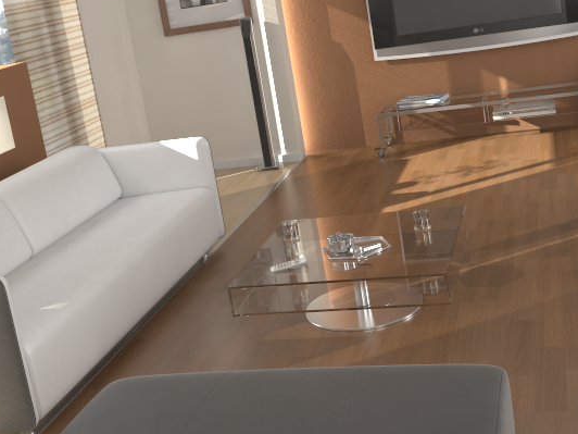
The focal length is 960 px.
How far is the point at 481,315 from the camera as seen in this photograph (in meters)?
4.04

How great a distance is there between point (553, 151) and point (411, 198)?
1207mm

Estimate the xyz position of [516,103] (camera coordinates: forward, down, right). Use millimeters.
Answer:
(7092, -835, 1678)

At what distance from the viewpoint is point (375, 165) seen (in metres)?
6.94

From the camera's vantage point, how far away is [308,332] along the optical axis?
4.17m

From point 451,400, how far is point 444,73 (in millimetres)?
4976

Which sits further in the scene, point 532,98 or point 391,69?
point 391,69

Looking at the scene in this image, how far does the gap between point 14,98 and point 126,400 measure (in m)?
3.24

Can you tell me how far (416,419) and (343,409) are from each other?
0.22 metres

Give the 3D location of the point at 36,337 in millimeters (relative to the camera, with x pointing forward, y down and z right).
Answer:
(3601, 446, -939)

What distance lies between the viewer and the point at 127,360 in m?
4.20

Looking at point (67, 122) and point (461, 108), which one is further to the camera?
point (461, 108)

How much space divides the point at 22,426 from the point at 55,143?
10.1ft

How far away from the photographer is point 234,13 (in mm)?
7304

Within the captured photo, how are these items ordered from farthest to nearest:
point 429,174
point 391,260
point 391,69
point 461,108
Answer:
point 391,69 > point 461,108 > point 429,174 > point 391,260

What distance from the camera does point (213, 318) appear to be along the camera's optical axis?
14.8 feet

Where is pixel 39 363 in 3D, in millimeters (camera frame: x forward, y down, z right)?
(3588, 540, -922)

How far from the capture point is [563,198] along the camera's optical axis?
5.44 m

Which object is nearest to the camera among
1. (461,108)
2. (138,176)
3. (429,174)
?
(138,176)

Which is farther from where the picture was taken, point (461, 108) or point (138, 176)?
point (461, 108)

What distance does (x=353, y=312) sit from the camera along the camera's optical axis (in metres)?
4.28

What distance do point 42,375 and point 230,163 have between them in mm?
4213

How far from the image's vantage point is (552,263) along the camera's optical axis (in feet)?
14.7
